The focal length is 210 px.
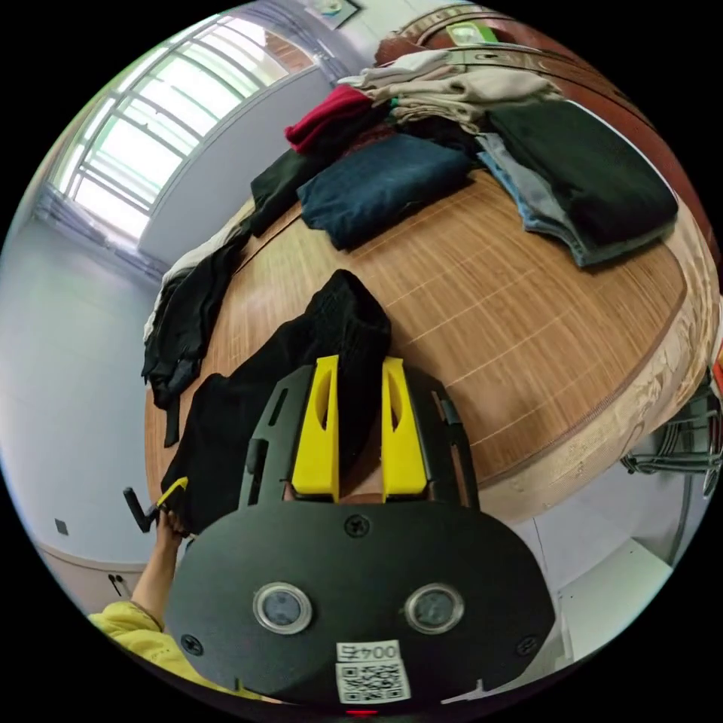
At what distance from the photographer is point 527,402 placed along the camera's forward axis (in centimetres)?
20.2

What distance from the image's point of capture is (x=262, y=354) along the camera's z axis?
0.41 meters

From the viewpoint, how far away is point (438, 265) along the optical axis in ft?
1.03

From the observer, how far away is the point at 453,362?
262 millimetres

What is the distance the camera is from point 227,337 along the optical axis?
59.4 centimetres

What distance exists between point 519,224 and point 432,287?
0.22m

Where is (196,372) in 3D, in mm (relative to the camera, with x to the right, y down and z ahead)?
(-623, 17, 641)

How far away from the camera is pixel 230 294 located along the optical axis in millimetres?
678

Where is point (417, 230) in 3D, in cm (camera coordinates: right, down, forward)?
(10.8, -27.2, 35.9)

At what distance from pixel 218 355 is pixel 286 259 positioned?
38.1 centimetres

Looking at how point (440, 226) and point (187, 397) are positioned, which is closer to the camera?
point (440, 226)

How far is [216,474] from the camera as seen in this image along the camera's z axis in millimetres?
375

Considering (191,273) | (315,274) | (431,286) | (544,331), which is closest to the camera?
(544,331)

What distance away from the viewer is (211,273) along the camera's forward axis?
66.4 cm

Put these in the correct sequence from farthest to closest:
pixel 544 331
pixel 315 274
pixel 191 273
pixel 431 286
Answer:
pixel 191 273 > pixel 315 274 > pixel 431 286 > pixel 544 331

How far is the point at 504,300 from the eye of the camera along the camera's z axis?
24.8cm

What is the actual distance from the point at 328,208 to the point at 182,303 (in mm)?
755

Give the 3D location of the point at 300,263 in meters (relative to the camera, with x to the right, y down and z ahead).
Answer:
(-0.166, -0.276, 0.506)

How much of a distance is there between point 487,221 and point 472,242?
6.9 cm

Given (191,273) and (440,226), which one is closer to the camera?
(440,226)

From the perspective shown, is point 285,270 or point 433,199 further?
point 285,270

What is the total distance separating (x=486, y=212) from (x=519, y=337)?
272mm

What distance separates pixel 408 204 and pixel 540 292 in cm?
31.2
